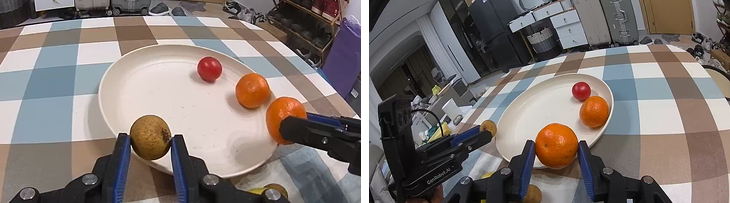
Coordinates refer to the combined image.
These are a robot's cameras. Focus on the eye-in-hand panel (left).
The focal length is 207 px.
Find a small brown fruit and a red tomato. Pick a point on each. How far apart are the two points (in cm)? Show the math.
Small brown fruit: at (150, 137), depth ≈ 12.0 cm
Red tomato: at (209, 68), depth ≈ 28.4 cm
Gap across the image ≈ 10.0 cm
Depth gap = 28.4 − 12.0 = 16.4 cm
Total distance = √(gap across the image² + depth gap²) = √(10.0² + 16.4²) = 19.2 cm
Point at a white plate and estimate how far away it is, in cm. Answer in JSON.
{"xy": [143, 91], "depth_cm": 26.8}
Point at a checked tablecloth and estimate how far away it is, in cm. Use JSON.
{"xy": [22, 111], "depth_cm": 22.4}
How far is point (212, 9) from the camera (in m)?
2.384
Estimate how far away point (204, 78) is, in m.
0.292
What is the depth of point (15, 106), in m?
0.229
